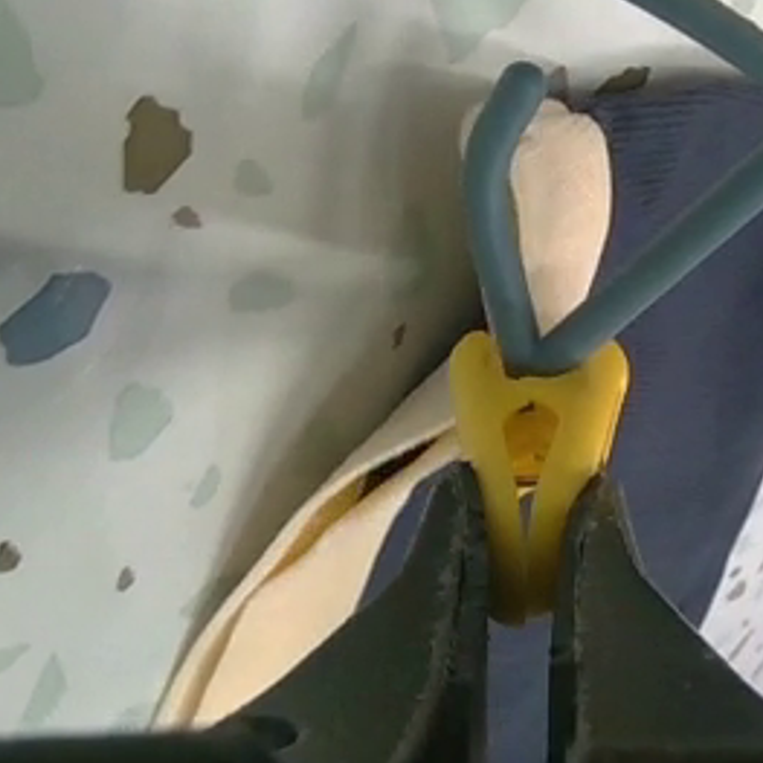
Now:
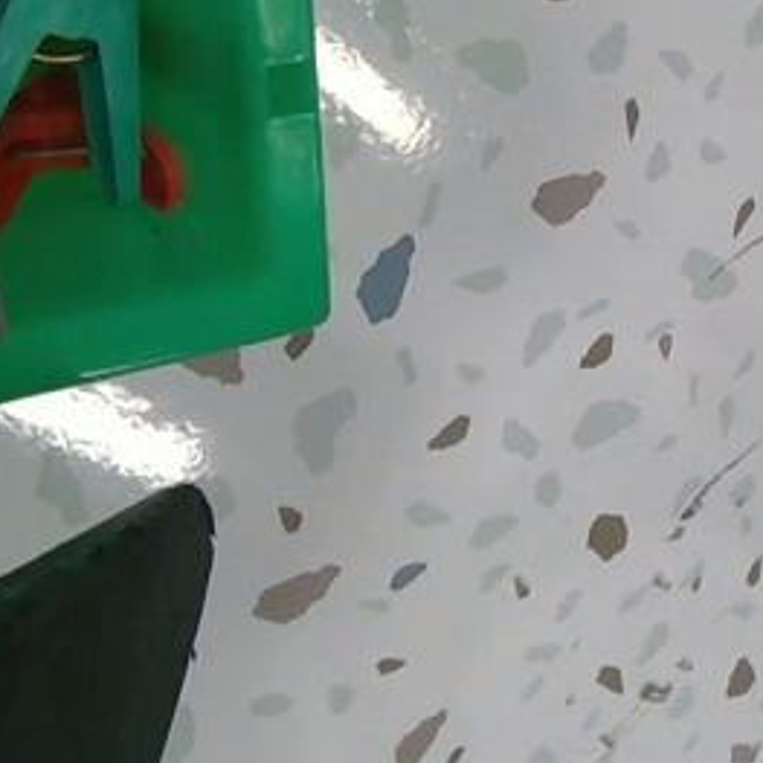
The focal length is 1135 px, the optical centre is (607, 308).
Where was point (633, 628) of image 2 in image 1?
out of view
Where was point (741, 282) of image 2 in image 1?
out of view
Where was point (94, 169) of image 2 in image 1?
out of view
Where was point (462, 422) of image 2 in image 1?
out of view
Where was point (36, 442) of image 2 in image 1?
out of view
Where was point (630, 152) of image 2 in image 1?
out of view
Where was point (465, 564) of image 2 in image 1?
out of view
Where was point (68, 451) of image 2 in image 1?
out of view
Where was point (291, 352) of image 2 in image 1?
out of view
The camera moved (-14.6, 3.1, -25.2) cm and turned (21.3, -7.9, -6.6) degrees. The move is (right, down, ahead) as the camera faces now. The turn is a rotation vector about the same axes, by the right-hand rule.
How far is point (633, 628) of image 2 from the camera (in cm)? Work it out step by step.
Match in image 1: out of view, so can't triangulate
Estimated depth ~ 36.9 cm
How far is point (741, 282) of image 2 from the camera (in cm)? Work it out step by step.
Match in image 1: out of view, so can't triangulate
Estimated depth ~ 34.3 cm
